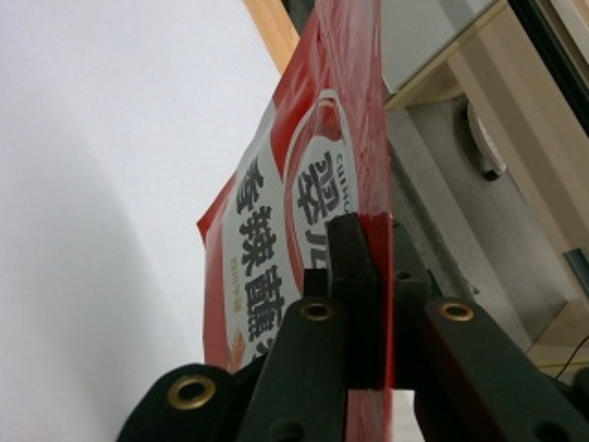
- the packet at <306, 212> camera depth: 151 millimetres
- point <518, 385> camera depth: 51 millimetres
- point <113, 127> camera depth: 377 millimetres
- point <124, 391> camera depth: 306 millimetres
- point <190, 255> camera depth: 367 millimetres
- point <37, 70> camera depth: 364 millimetres
